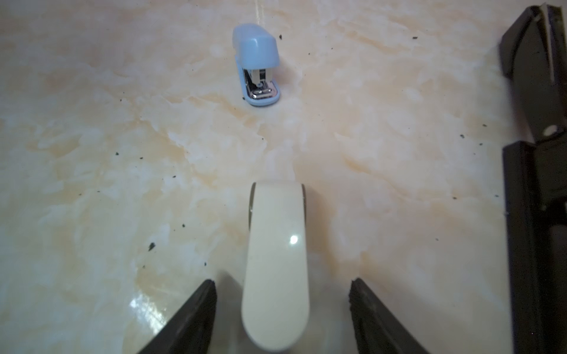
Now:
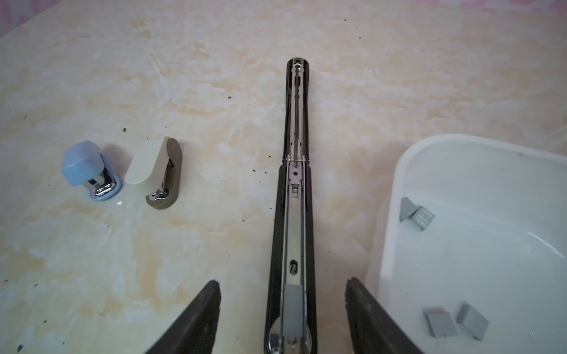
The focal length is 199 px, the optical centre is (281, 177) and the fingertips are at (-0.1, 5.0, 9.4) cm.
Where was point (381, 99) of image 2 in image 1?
out of view
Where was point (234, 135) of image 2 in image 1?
[426, 84]
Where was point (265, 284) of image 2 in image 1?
[503, 305]
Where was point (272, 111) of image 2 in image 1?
[479, 70]
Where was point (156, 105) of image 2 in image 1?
[318, 21]
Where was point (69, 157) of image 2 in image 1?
[247, 32]
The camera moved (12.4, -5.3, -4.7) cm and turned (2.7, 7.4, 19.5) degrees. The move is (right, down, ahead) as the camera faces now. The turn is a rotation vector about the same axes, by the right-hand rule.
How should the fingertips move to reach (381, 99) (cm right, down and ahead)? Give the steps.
Same point in image 1: out of view, so can't triangulate
Estimated depth: about 24.7 cm
Right of the camera: about 12.5 cm
Down from the camera: about -9.1 cm
From the fingertips = (right, down, depth) - fingertips = (12.5, -9.1, 24.7) - (-0.1, 5.0, 9.4) = (12.6, -14.1, 15.3) cm
Between the fingers? no
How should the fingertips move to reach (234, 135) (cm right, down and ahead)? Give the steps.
Same point in image 1: (426, 84)
Lens distortion: small
With the camera's turn undone = (426, 84) rotated by (-2.7, -7.4, -19.5) degrees = (354, 66)
Parallax in x = 354 - 234 = 120 px
Pixels from centre = 354 - 281 = 73 px
Depth = (focal length * move right - pixels from centre * move ahead) / parallax = (199 * 12.4 - 73 * (-4.7)) / 120 = (2467.6 - (-343.1)) / 120 = 2810.7 / 120 = 23.4 cm
Right of the camera: about -5.6 cm
Down from the camera: about -4.5 cm
From the fingertips = (right, down, depth) - fingertips = (-5.6, -4.5, 23.4) - (-0.1, 5.0, 9.4) = (-5.5, -9.5, 14.0) cm
Between the fingers? no
